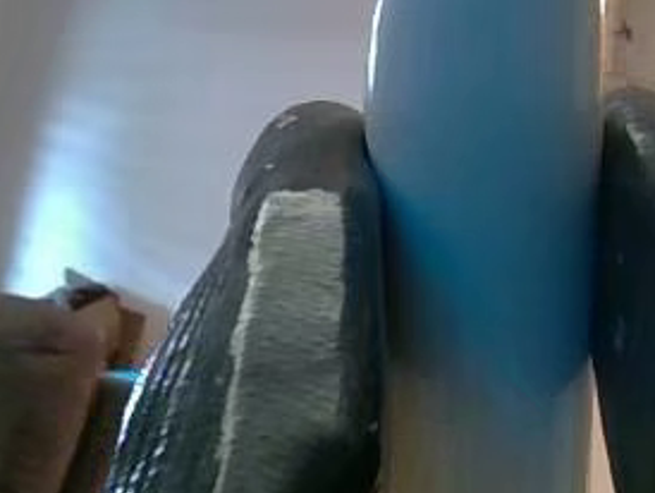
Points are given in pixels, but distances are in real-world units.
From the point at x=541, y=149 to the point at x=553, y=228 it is 0.7 centimetres.
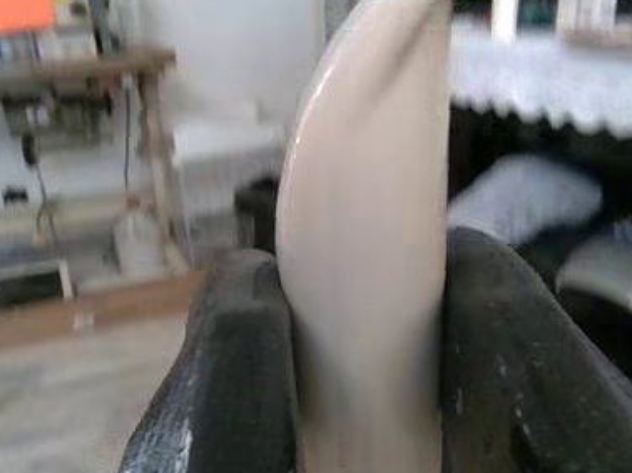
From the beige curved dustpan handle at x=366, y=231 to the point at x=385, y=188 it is 0.5 centimetres.
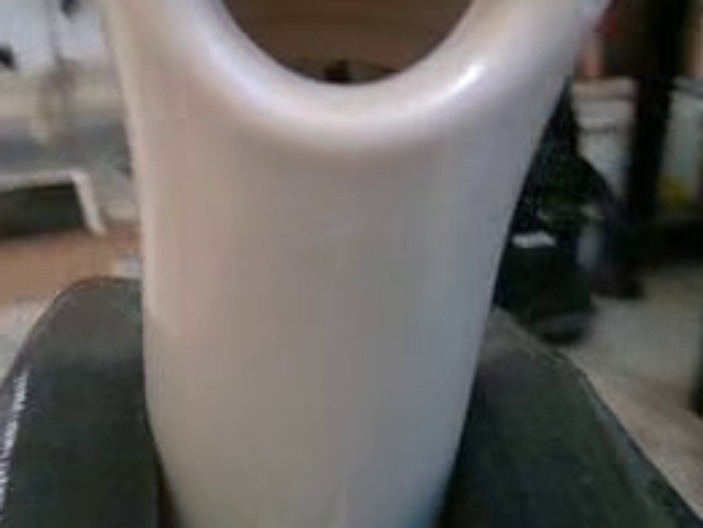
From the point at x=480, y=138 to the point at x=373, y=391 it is 1.6 centimetres.
